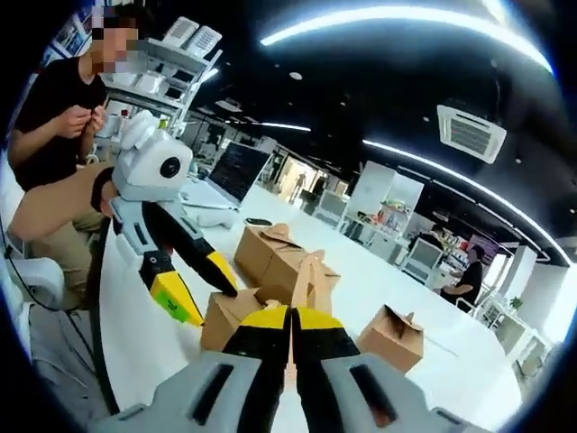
depth reading for the spot at pixel (376, 170): 16.1 feet
distance between the spot at pixel (185, 291) and the spot at pixel (404, 349): 0.9 feet
lens-to-spot at pixel (243, 347) distance: 0.2 feet
closer to camera (the spot at pixel (370, 105) vs the spot at pixel (404, 349)): The spot at pixel (404, 349)
viewer distance to the spot at pixel (201, 102): 15.5 feet
